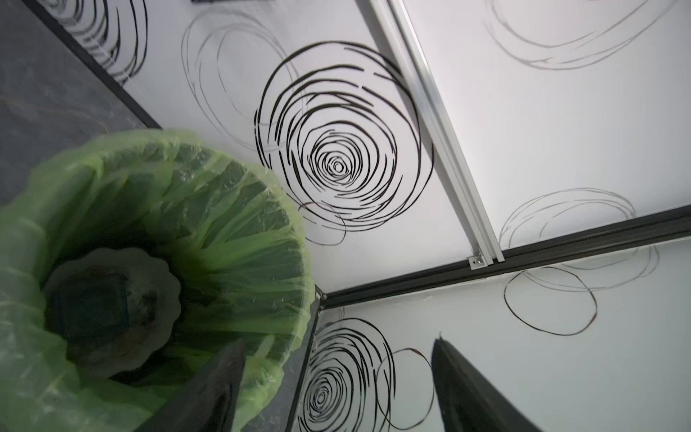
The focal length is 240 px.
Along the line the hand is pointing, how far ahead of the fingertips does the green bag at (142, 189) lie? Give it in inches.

Around 5.2 in.

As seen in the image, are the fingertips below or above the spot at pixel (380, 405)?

Above.

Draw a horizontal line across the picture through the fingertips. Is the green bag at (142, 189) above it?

Yes.

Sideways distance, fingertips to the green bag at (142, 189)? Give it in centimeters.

Left: 17.0 cm.

